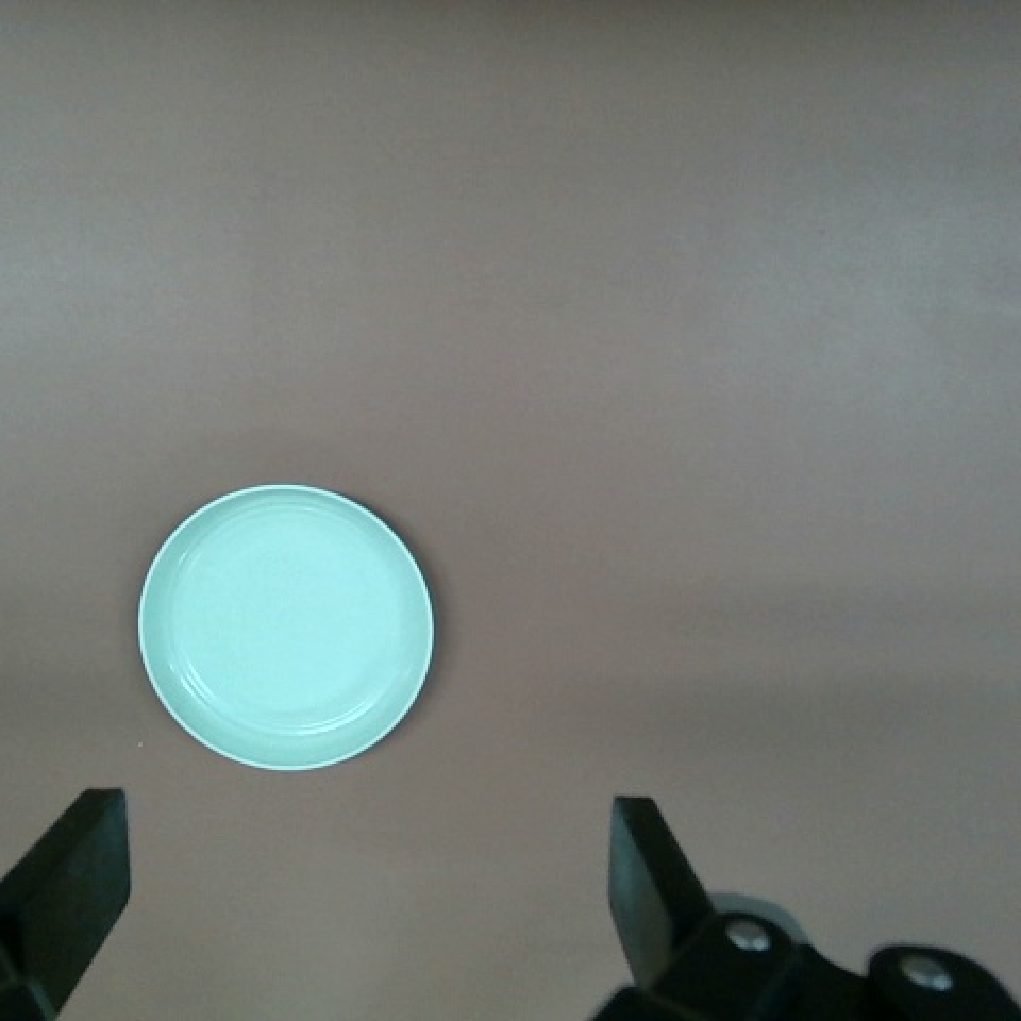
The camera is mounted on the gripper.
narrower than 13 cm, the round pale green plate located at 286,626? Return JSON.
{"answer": false}
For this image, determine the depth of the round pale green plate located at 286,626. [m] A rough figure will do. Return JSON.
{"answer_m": 0.57}
